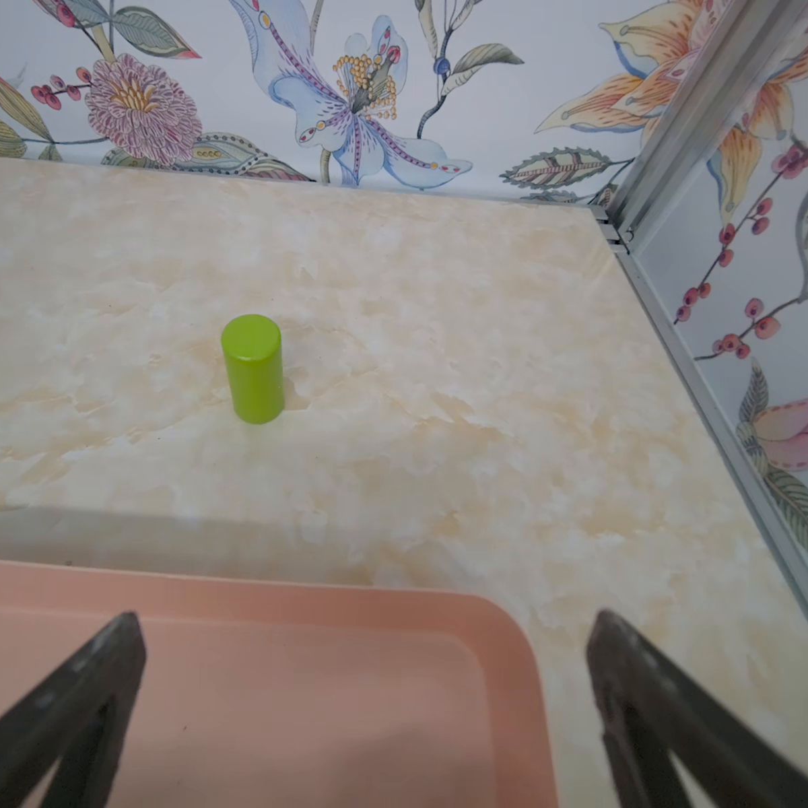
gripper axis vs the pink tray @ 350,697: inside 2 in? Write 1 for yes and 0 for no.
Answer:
0
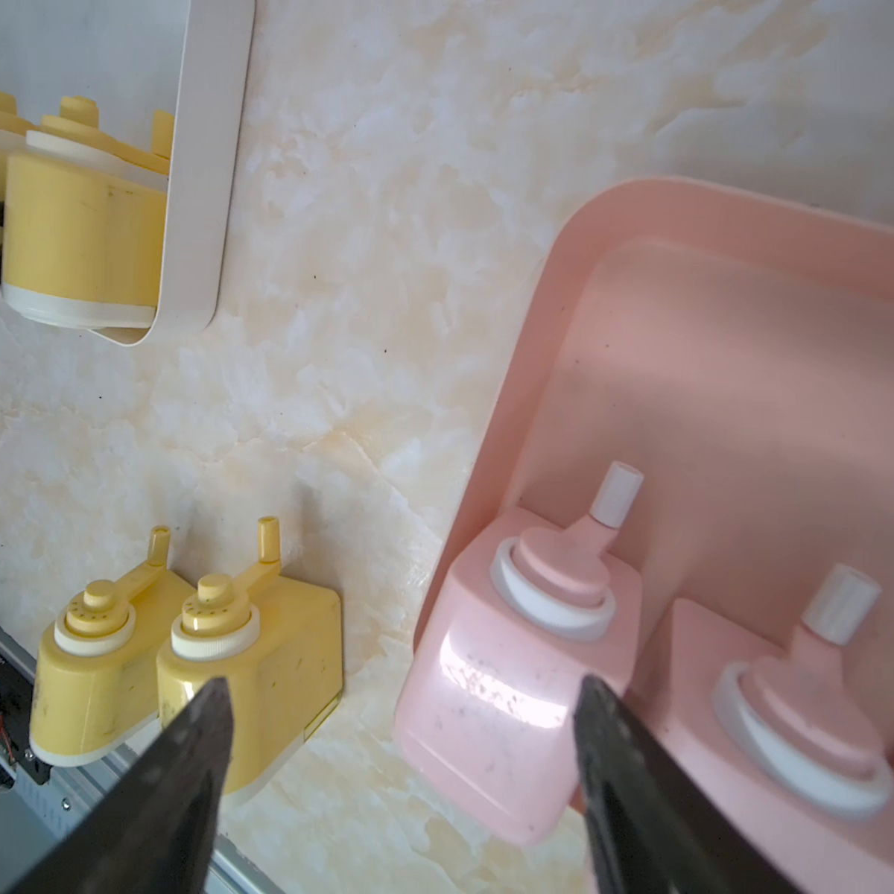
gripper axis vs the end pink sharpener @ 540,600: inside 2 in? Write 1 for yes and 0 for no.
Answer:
1
